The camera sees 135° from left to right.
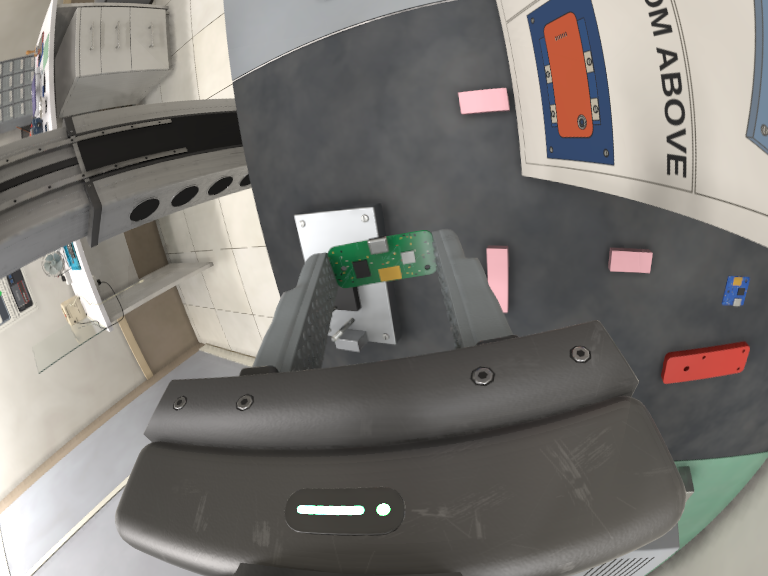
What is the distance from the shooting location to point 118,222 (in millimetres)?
408

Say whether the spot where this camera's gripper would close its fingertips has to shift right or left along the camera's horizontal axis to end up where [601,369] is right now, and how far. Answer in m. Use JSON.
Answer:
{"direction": "right", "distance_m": 0.042}

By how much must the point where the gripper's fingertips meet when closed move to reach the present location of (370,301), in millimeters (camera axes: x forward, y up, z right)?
(140, -25, -12)

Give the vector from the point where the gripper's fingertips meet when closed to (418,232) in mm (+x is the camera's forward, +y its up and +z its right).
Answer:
(-10, 11, 16)

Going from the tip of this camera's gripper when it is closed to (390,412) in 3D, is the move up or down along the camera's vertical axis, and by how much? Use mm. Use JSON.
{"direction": "down", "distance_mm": 36}

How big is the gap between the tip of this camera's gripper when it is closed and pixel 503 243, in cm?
12.5

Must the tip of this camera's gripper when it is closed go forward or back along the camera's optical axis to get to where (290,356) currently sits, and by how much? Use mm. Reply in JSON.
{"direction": "back", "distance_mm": 58}

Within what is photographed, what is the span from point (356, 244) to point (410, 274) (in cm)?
3.0

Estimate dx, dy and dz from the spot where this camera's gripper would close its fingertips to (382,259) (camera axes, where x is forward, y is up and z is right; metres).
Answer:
(-0.002, 0.000, 0.000)

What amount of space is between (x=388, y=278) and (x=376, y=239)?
0.023 metres

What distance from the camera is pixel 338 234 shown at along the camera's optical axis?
0.276m

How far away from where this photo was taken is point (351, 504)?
0.041 m

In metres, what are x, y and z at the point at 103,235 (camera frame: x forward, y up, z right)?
(0.398, 0.088, -0.470)

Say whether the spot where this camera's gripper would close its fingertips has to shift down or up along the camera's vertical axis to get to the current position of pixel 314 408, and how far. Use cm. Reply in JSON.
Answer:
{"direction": "down", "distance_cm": 3.7}

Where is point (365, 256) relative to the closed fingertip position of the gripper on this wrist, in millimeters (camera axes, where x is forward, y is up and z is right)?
(-3, 1, -8)

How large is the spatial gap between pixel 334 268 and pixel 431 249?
1.83 inches

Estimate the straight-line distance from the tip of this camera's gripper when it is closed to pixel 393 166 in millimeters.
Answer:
125

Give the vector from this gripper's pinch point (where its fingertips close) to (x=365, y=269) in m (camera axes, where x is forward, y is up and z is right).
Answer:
(0.000, -0.005, -0.008)

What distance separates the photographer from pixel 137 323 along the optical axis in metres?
1.780

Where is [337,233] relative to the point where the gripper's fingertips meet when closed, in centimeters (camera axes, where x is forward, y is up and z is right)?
(12.4, 3.4, -4.0)
